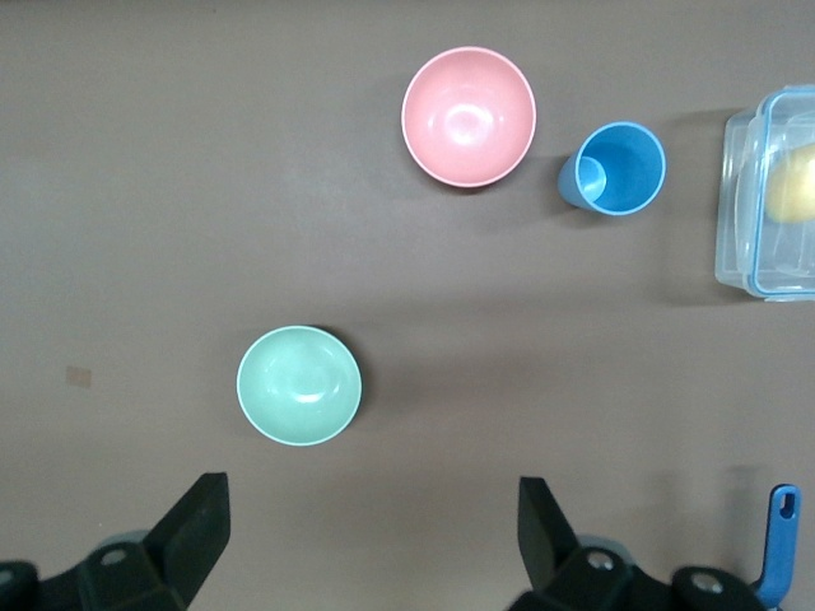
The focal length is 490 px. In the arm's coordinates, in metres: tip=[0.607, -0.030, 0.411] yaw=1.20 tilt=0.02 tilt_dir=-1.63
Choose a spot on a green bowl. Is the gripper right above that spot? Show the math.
Green bowl: pixel (298, 374)
Going straight down, the gripper lands at: (403, 316)
Gap right in the image ≈ -0.123 m
Gap up in the image ≈ -0.068 m
Image right, in the arm's axes = (cos(yaw), sin(yaw)) = (cos(1.20), sin(1.20)) = (0.362, 0.932)
Image up, in the arm's axes = (-sin(yaw), cos(yaw)) = (-0.932, 0.362)
Move = gap right × image right + gap up × image up = -0.123 × (0.362, 0.932) + (-0.068) × (-0.932, 0.362) = (0.019, -0.139) m
Target = tip + move = (0.607, -0.030) + (0.019, -0.139) = (0.626, -0.169) m
Length of the move = √(0.019² + (-0.139)²) = 0.140 m
Lined up (within 0.02 m)? 0.140 ≥ 0.02, so no
